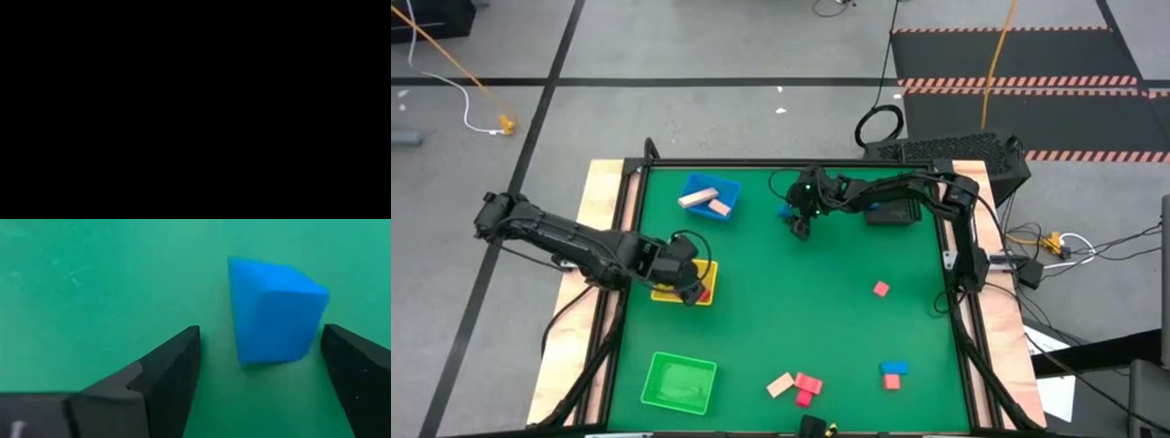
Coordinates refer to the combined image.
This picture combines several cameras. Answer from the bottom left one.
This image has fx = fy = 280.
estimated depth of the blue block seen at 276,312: 10 cm
